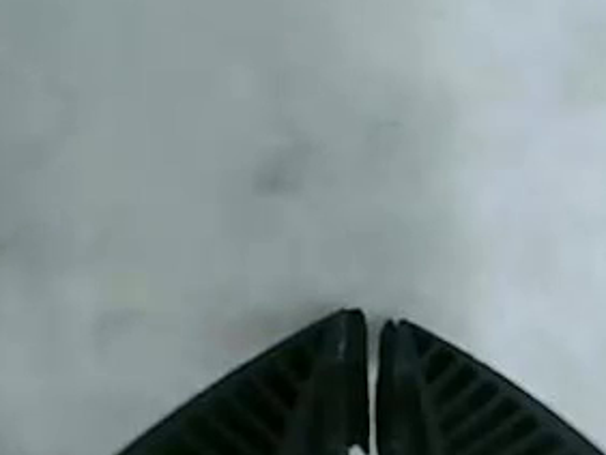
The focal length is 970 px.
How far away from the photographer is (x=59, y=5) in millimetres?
124

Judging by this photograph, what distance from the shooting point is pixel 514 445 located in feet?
0.329

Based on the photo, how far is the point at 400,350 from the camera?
11.9cm

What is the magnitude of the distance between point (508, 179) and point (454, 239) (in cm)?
1.1

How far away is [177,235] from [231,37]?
0.029 metres

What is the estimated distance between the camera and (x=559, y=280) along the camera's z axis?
13.0cm

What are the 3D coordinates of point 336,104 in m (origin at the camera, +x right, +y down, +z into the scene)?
(0.004, -0.016, 0.126)

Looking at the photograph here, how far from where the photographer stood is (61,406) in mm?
146

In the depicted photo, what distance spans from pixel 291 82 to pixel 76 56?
2.7 centimetres

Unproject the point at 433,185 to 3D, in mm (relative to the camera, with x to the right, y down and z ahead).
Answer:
(17, -6, 128)

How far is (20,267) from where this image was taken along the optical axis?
139 millimetres

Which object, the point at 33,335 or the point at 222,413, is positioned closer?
the point at 222,413

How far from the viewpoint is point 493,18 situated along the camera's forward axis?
0.388ft

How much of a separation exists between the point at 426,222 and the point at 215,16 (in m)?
0.039

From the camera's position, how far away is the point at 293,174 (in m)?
0.128

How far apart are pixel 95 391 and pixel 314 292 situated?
0.036 meters

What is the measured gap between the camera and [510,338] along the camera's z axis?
0.132 m

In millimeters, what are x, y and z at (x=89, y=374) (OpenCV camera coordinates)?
(-30, 21, 143)

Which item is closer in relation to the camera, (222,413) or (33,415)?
(222,413)
